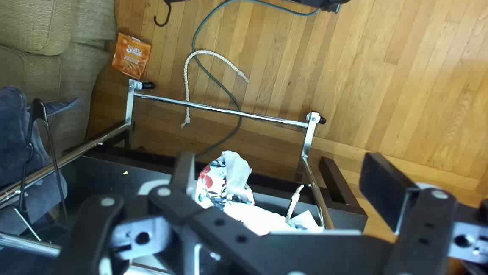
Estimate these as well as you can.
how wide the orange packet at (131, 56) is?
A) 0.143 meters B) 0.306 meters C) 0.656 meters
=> A
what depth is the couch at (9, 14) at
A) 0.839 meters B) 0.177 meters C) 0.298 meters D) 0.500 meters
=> A
